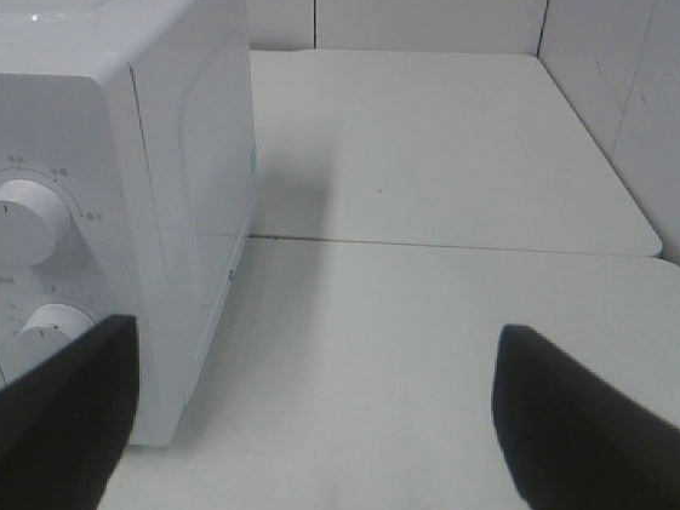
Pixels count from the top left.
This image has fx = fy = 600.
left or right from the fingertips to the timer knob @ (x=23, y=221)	left
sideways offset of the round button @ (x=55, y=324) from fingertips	5 inches to the left
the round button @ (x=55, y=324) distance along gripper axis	7 inches
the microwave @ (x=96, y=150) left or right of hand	left
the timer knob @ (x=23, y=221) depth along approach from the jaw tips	6 inches
